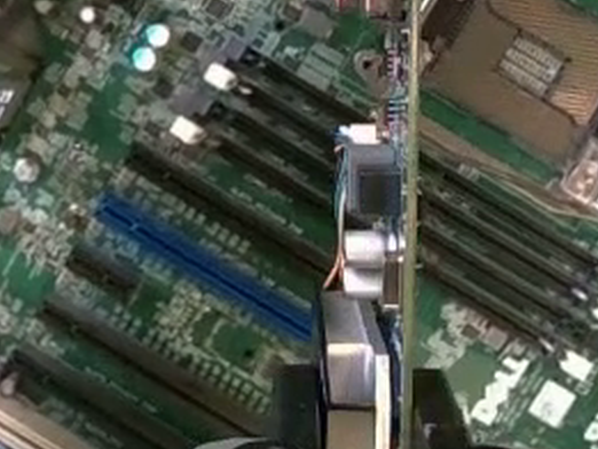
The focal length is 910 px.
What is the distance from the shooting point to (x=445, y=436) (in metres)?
0.125

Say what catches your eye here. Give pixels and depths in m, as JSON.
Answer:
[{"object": "metal-framed processor socket", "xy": [537, 69], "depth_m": 0.298}, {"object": "gpu", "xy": [381, 255], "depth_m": 0.154}, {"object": "motherboard", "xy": [246, 24], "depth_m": 0.302}]

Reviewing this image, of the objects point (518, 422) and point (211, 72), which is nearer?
point (211, 72)

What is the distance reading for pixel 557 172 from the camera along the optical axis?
11.84 inches

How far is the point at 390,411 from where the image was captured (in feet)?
0.459

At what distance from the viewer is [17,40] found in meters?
0.301

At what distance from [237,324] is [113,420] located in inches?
2.10

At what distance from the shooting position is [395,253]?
152 mm

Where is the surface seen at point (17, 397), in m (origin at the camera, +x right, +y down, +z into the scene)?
(-0.099, 0.060, 0.320)

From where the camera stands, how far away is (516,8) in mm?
295

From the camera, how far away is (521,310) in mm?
307

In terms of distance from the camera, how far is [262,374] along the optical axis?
316 millimetres

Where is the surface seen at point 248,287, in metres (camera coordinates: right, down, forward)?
(-0.017, 0.021, 0.306)

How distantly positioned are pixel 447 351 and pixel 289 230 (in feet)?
0.224

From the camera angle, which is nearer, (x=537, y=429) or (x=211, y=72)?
(x=211, y=72)

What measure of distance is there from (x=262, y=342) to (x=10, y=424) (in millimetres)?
90

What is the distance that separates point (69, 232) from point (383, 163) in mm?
186
